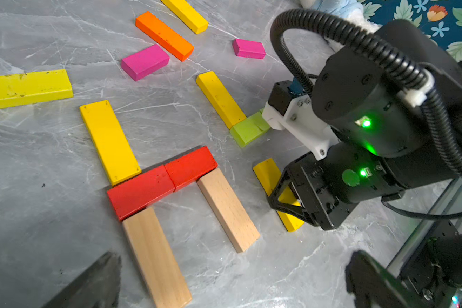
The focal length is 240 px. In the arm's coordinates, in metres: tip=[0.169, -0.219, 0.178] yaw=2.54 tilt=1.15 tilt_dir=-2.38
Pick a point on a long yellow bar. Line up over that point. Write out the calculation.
Long yellow bar: at (109, 141)
Where the gripper would land: (165, 290)
Error right in the picture ≈ -0.084 m
Error up in the picture ≈ 0.123 m
Picture right, in the arm's axes = (cos(yaw), sin(yaw)) = (cos(2.54), sin(2.54)) = (-0.824, 0.566)
Picture up, in the arm's axes = (-sin(yaw), cos(yaw)) = (-0.566, -0.824)
Move = error right × picture right + error up × picture up = -0.084 × (-0.824, 0.566) + 0.123 × (-0.566, -0.824) = (0.000, -0.149) m
New position = tip + move = (0.169, -0.219) + (0.000, -0.149) = (0.169, -0.368) m
Length of the move = √(0.000² + (-0.149)²) = 0.149 m
Lined up already (within 0.02 m)? 0.149 ≥ 0.02, so no
